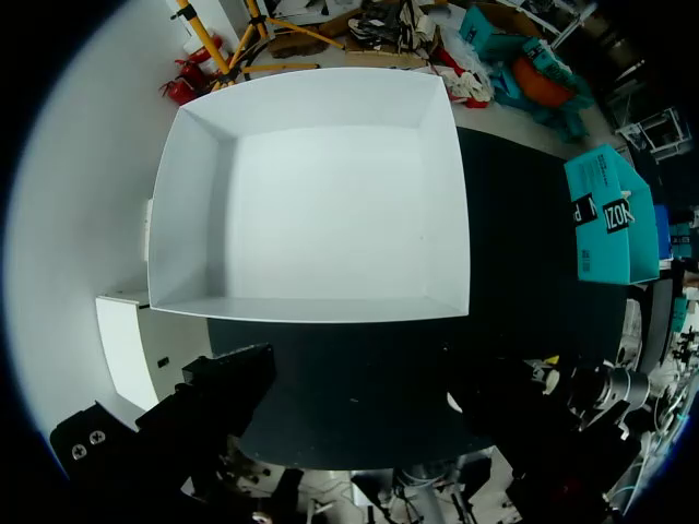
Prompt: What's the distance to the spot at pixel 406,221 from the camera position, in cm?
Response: Around 34.4 centimetres

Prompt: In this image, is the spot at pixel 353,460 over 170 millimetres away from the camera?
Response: Yes

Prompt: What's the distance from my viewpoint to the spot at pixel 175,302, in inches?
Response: Around 10.4 inches

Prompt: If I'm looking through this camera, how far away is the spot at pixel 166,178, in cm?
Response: Around 22.6 centimetres

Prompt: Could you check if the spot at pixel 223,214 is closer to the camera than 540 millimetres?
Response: Yes

